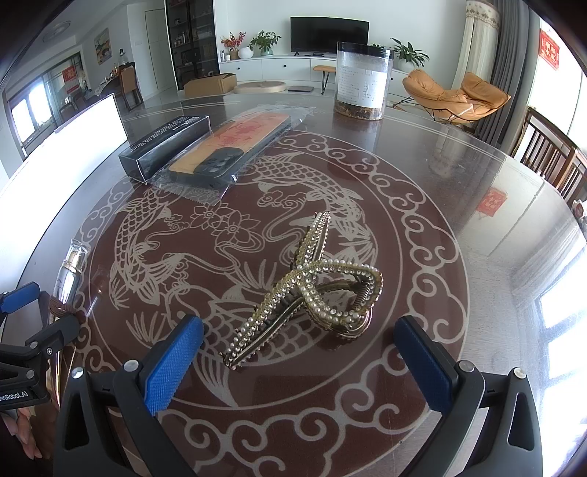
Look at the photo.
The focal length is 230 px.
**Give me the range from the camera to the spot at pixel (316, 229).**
about 0.129 m

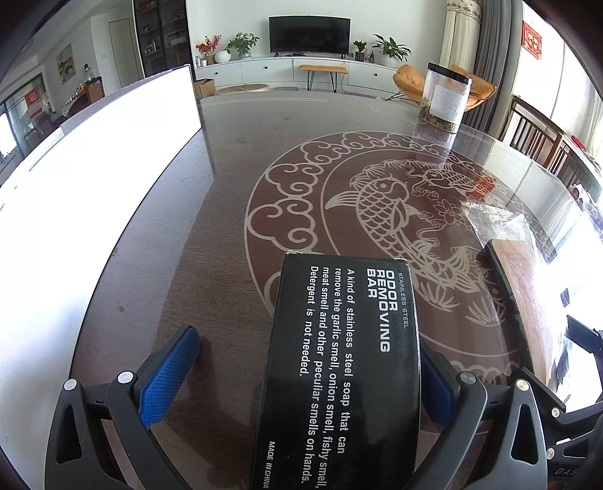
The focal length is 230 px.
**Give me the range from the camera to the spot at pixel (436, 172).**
about 0.207 m

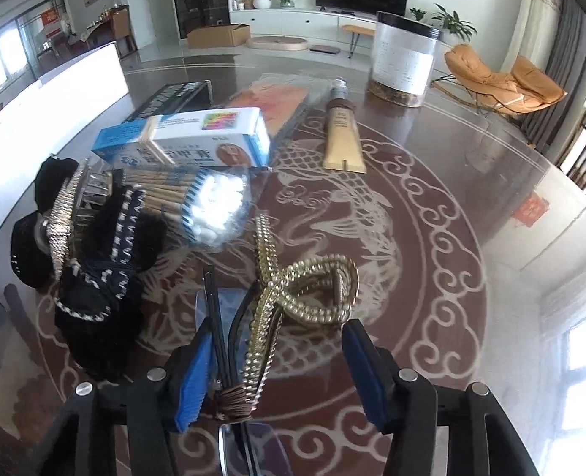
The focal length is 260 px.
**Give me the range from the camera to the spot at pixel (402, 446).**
about 0.043 m

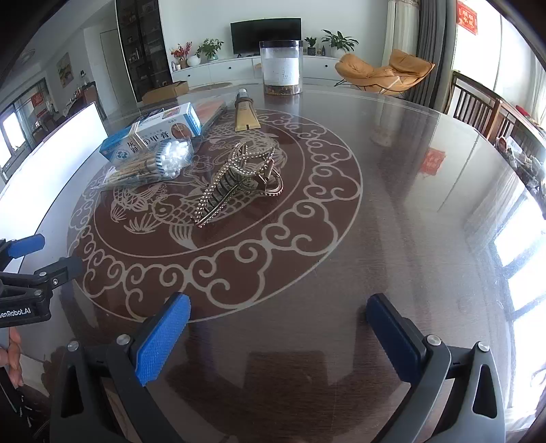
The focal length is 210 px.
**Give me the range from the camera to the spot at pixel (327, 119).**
about 0.264 m

